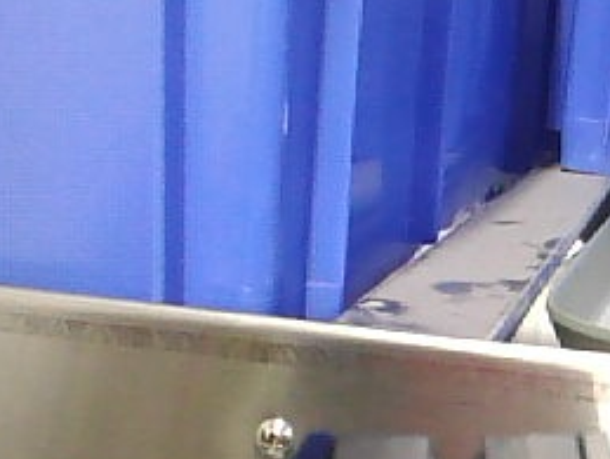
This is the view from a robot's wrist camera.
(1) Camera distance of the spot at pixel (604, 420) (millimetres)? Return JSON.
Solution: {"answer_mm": 241}
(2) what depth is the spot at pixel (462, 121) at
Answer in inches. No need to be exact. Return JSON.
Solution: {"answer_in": 17}
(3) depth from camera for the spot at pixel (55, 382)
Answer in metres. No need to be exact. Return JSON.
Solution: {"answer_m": 0.28}
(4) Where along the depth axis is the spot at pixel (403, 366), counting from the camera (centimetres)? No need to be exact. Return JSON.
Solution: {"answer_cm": 26}
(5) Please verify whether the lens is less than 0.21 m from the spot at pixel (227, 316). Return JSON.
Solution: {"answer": false}
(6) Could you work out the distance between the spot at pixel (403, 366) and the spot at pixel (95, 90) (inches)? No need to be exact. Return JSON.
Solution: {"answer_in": 4}
